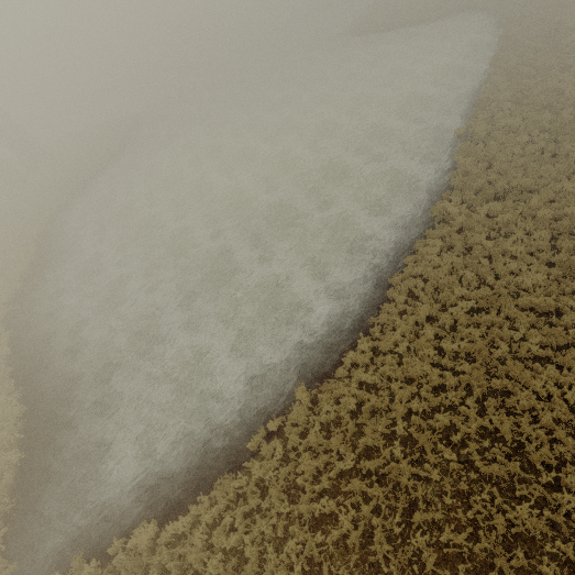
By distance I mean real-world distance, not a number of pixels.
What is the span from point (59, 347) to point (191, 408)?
10.3 metres

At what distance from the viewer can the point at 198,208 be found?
26.4 m

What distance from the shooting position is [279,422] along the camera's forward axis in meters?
12.0

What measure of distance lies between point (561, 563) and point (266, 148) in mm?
29850

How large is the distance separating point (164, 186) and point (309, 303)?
2200 centimetres

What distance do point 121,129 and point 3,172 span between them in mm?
15082

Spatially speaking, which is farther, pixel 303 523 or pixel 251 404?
pixel 251 404

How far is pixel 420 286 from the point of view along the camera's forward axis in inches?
547

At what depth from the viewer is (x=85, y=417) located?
15.8m

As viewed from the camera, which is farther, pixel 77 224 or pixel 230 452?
pixel 77 224

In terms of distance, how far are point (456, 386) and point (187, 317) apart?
12.7 metres

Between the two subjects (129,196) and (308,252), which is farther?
(129,196)

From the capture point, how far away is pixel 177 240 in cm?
2404

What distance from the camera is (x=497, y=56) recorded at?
26121mm

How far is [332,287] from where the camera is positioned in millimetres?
16024

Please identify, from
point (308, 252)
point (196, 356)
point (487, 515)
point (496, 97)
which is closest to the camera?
point (487, 515)

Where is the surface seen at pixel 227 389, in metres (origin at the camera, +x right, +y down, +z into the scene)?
(-2.36, 4.02, 14.28)

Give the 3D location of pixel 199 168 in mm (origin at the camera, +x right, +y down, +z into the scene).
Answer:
(-7912, -10861, 31926)

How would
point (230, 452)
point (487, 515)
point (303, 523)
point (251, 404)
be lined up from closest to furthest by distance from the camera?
point (487, 515), point (303, 523), point (230, 452), point (251, 404)

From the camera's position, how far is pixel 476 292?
12.7 m

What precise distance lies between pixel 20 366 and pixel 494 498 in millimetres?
22482

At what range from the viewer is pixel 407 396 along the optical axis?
11053 mm
